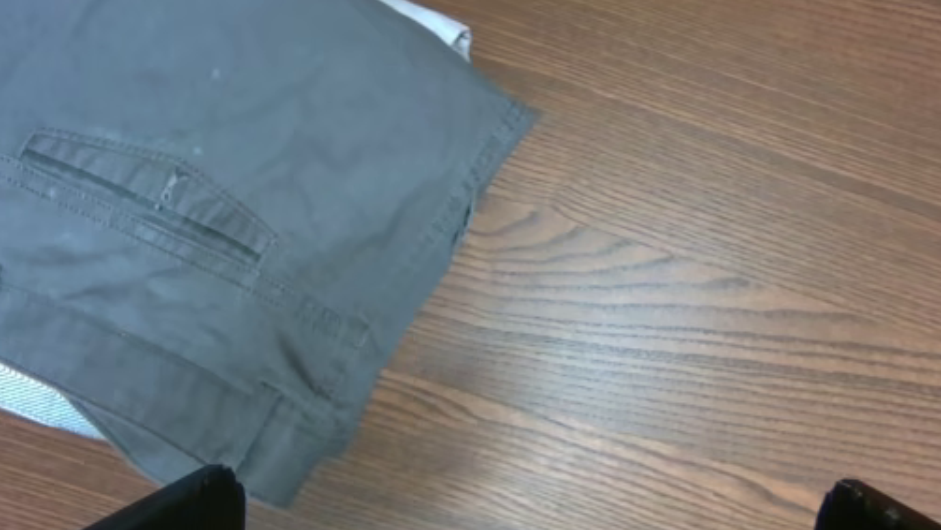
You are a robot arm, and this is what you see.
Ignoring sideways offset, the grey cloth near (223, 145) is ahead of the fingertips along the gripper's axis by 9.4in.
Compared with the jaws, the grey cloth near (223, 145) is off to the left.
